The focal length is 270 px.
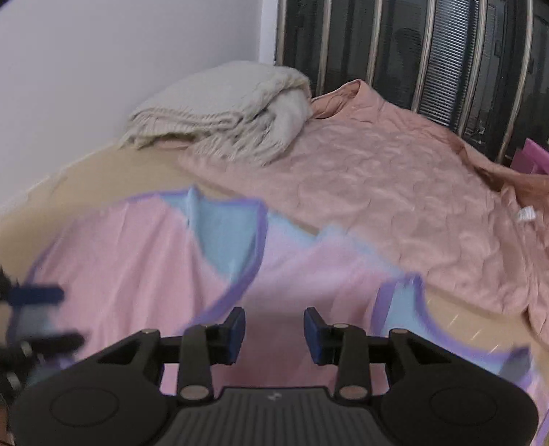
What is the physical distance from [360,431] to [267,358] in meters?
0.12

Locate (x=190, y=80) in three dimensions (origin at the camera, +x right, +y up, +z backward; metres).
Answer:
(-0.170, 0.297, -0.484)

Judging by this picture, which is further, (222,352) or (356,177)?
(356,177)

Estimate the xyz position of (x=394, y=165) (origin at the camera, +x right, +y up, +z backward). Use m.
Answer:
(0.202, 0.101, -0.421)

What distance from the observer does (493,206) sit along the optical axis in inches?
13.62

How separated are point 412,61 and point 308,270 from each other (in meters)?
0.73

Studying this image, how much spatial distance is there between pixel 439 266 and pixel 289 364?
0.18 metres

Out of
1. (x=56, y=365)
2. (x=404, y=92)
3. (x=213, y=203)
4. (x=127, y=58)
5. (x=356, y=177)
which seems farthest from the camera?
(x=404, y=92)

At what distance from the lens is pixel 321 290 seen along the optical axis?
166mm

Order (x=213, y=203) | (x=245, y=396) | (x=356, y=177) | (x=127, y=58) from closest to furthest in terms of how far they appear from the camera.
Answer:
(x=245, y=396)
(x=213, y=203)
(x=356, y=177)
(x=127, y=58)

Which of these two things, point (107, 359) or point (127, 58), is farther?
point (127, 58)

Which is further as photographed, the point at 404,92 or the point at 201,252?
the point at 404,92

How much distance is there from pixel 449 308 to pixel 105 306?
0.29 meters

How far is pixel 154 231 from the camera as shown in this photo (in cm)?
24.8

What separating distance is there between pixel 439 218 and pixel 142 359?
0.35 metres

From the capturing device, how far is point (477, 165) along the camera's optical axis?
442 mm

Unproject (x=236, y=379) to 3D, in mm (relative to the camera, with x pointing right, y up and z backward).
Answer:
(-22, -89, -136)

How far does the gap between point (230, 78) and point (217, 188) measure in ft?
0.88

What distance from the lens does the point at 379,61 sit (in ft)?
1.98

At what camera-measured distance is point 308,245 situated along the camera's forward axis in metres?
0.21

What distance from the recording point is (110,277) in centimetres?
20.8

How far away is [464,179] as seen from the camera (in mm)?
418

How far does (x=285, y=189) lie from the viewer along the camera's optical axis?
0.32m
